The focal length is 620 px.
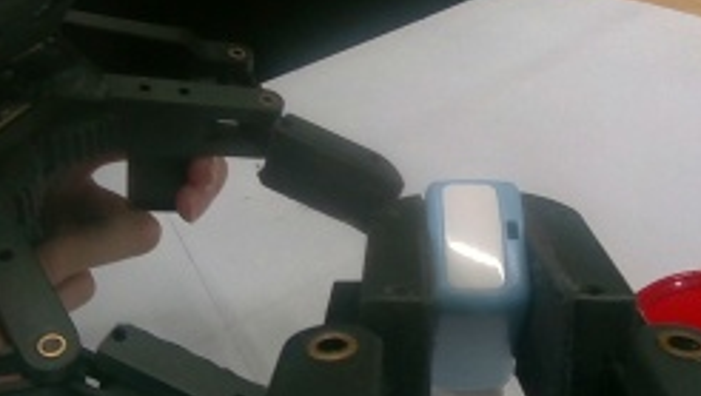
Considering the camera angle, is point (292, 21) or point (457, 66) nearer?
point (457, 66)

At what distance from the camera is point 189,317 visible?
29.7 cm

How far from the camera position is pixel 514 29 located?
48.1 cm

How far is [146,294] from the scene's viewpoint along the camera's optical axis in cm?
31.9

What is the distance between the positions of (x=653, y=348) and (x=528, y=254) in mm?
25

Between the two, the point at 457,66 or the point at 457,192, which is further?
the point at 457,66

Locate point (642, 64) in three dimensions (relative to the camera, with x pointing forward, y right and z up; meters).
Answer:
(0.390, 0.192, 0.088)

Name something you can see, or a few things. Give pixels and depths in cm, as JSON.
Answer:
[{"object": "stamp", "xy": [474, 300], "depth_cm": 8.6}]

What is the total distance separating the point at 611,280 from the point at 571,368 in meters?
0.012

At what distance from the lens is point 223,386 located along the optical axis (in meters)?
0.120

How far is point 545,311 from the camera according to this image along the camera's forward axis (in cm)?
8.0

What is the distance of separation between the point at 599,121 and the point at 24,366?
1.044 ft

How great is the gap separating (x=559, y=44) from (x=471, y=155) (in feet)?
0.494

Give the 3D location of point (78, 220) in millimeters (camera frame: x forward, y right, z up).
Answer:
(196, -82, -7)

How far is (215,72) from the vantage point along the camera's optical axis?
182mm

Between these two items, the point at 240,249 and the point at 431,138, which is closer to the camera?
the point at 240,249

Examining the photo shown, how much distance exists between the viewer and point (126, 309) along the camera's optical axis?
31.4 centimetres

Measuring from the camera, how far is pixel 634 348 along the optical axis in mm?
68
